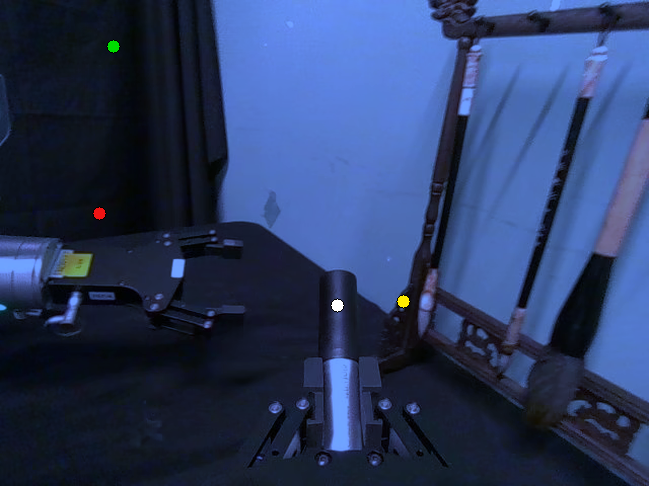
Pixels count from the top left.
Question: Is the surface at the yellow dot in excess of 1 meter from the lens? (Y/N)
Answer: N

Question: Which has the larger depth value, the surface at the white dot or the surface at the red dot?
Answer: the surface at the red dot

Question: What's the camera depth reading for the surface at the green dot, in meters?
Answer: 0.793 meters

